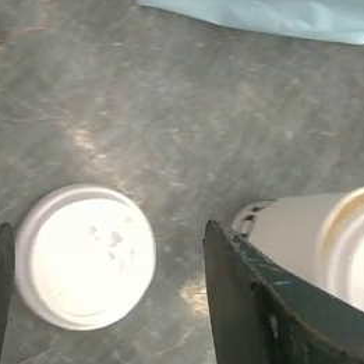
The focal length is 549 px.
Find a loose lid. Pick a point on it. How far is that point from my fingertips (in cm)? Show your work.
Where the fingertips would meet: pixel (107, 234), depth ≈ 14.9 cm
Loose lid: pixel (85, 254), depth ≈ 33.2 cm
Forward = object depth − fingertip depth = 33.2 − 14.9 = 18.3 cm
Right of the fingertips ≈ -1.5 cm
Down from the fingertips ≈ 3.5 cm
Total distance = √(forward² + right² + down²) = √(18.3² + (-1.5)² + 3.5²) = 18.7 cm
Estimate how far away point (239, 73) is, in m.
0.397
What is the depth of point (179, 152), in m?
0.378
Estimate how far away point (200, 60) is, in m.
0.386
